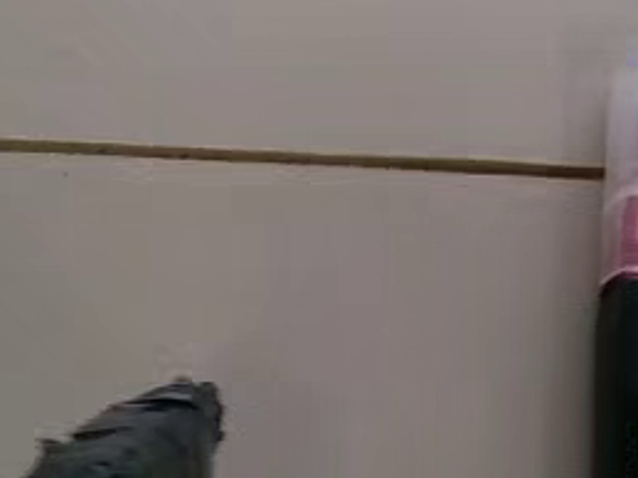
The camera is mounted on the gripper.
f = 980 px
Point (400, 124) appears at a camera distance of 6 inches.
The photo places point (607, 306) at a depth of 6 inches.
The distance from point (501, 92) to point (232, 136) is 2 inches.
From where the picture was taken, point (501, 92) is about 6 inches away.
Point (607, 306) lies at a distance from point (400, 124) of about 2 inches.
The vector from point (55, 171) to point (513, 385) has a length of 3 inches.
